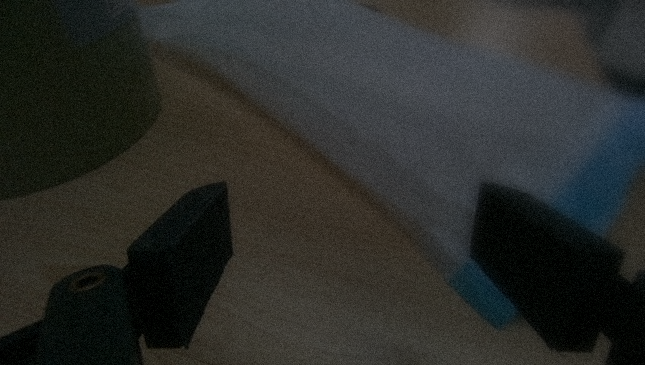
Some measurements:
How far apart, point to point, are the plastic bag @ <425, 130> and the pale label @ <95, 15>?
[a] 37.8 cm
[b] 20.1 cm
b
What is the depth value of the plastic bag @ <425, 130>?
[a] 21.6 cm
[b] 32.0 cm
a
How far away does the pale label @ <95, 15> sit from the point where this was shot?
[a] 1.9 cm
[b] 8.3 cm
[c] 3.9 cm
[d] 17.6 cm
d
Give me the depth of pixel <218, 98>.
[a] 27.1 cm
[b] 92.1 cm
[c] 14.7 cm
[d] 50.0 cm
a
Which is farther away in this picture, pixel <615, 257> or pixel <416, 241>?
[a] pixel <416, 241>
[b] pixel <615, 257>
a
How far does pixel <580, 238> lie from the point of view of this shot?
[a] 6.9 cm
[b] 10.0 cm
a
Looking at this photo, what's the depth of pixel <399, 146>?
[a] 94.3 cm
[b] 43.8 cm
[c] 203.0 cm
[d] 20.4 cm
d
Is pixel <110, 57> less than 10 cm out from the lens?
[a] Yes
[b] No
b
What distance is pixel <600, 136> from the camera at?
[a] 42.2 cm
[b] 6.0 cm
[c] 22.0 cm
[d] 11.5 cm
c
